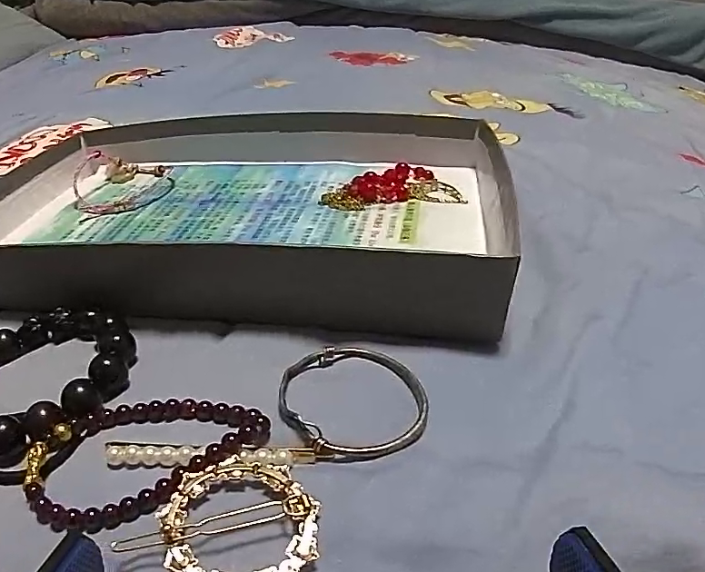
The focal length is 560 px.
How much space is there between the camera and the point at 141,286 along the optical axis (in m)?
0.209

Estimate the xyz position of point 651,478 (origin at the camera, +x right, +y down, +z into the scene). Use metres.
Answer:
(0.090, 0.053, 0.142)

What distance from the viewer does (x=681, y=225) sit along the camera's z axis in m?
0.307

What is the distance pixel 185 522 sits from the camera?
13.1 cm

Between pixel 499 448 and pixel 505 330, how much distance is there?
0.064 m

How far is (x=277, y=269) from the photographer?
0.643 ft

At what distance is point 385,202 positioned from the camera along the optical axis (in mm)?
312

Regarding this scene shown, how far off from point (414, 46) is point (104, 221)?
72.3 cm

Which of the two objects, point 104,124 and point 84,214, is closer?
point 84,214

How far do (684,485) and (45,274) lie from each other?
249mm

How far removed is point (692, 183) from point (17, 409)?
464mm

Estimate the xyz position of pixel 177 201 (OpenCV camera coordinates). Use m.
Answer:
(-0.104, -0.054, 0.326)

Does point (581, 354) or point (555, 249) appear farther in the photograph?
point (555, 249)

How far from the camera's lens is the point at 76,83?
72.5 cm

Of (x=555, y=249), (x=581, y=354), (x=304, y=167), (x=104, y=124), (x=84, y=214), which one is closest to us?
(x=581, y=354)

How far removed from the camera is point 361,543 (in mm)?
128

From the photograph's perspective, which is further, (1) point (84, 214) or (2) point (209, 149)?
(2) point (209, 149)

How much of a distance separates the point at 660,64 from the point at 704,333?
106.3 cm

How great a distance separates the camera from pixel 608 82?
0.745m

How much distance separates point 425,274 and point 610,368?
0.254 feet

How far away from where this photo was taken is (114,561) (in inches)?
4.73

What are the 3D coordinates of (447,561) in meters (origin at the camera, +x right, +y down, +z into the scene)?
(0.024, 0.066, 0.122)

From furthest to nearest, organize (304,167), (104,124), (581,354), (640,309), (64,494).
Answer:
(104,124)
(304,167)
(640,309)
(581,354)
(64,494)
